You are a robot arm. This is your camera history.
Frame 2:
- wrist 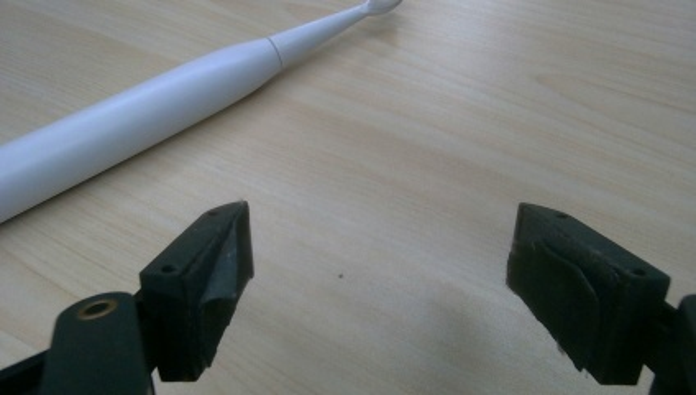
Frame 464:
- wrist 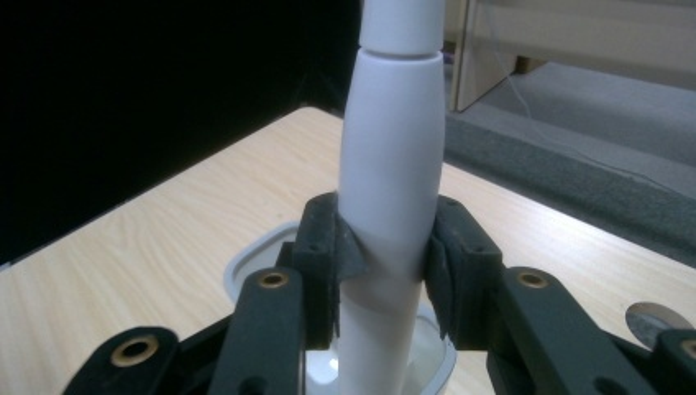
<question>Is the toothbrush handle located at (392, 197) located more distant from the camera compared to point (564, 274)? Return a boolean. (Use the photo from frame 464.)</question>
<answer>false</answer>
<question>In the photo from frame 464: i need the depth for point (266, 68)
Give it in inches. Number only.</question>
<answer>45.6</answer>
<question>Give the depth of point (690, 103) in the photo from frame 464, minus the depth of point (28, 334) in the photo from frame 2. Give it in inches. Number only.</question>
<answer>56.7</answer>
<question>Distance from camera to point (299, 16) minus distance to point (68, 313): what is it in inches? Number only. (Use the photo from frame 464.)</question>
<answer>33.0</answer>
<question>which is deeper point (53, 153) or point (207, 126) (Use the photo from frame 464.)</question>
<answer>point (207, 126)</answer>
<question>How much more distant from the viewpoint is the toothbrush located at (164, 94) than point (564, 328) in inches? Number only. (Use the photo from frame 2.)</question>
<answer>3.1</answer>
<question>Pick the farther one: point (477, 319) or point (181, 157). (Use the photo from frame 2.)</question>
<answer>point (181, 157)</answer>
